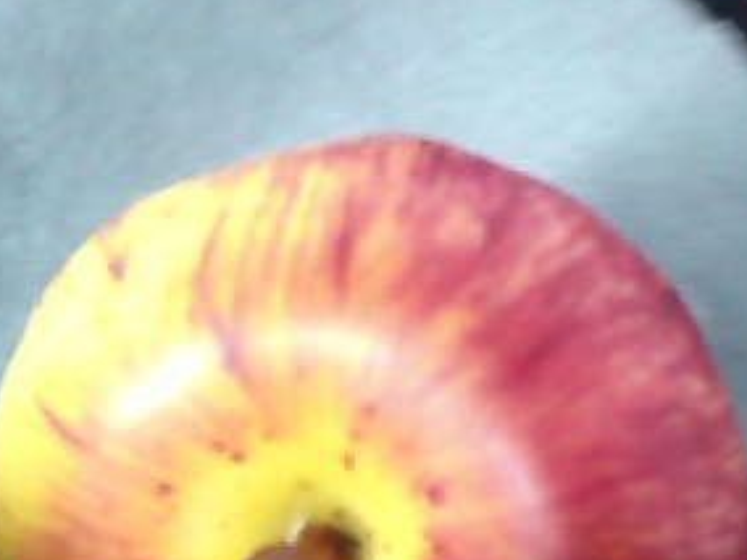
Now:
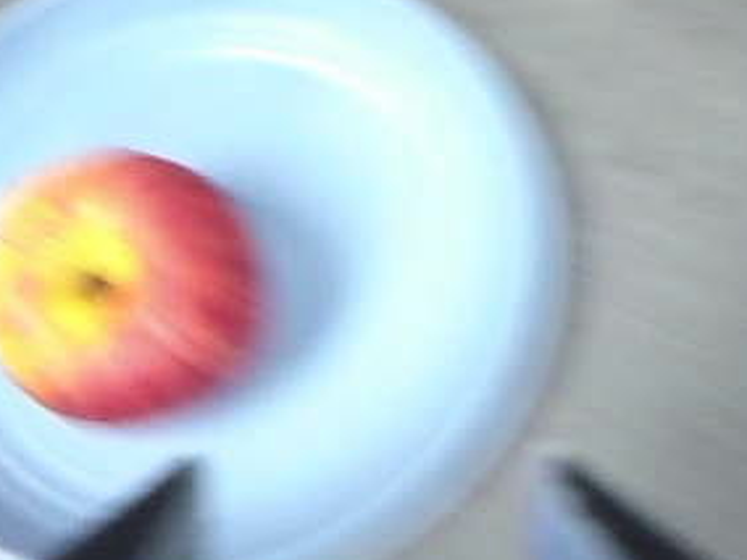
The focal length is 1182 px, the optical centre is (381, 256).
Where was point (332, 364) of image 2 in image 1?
out of view
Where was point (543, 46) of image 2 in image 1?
out of view
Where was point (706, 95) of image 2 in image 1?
out of view
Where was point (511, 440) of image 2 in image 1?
out of view
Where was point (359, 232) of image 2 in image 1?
out of view
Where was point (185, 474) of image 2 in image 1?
on the gripper
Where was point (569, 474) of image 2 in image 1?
on the gripper
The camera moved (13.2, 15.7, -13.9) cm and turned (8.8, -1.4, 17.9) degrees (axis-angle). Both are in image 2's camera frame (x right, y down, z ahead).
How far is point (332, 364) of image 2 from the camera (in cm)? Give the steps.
Match in image 1: out of view, so can't triangulate
Estimated depth ~ 34.3 cm
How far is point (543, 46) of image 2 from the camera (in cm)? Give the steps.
Match in image 1: out of view, so can't triangulate
Estimated depth ~ 38.3 cm
